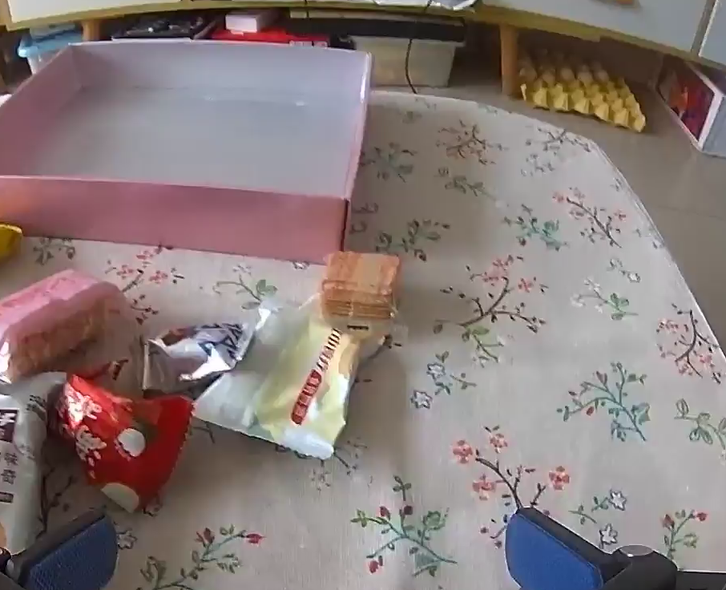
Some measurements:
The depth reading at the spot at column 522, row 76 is 119.5cm.
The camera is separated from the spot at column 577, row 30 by 104.7cm.
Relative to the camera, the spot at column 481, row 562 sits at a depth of 21.5cm.
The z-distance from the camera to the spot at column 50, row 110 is 41.2cm.
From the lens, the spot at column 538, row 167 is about 42.1cm away.
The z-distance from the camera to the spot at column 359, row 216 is 35.8cm.
